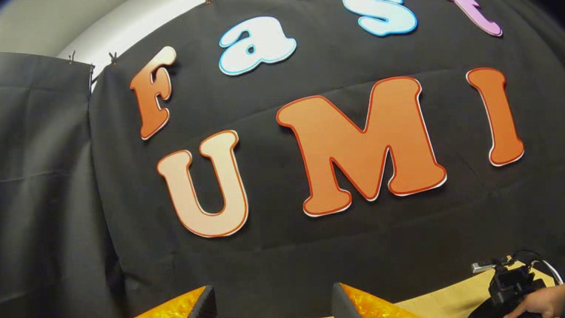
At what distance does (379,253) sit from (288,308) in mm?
337

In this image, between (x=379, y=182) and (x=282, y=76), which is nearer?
(x=379, y=182)

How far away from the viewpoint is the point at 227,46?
66.9 centimetres

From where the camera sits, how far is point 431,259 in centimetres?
50.4

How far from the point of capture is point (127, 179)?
73.7 cm

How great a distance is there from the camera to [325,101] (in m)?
0.579

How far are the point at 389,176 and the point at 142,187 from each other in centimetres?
77.4

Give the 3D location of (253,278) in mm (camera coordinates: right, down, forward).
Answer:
(-81, 390, 603)

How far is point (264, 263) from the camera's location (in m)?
0.598

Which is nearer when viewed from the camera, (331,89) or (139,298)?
(331,89)

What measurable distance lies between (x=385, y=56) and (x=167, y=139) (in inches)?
28.01

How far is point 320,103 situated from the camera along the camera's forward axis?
581 millimetres

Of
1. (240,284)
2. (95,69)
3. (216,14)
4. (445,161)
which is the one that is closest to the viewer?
(445,161)

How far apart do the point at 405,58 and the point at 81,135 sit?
1.249 m

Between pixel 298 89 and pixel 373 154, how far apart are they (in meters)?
0.268

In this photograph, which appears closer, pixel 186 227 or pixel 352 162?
pixel 352 162

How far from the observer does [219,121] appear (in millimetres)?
652

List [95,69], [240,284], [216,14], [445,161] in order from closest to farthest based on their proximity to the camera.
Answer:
[445,161], [240,284], [216,14], [95,69]

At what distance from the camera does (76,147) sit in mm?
736

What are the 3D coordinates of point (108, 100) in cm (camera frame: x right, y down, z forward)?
(-72.9, -31.8, 79.0)

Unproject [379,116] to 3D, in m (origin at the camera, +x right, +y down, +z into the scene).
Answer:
(0.238, -0.126, 0.546)

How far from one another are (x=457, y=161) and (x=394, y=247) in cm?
30.7

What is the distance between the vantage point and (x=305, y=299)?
573 millimetres
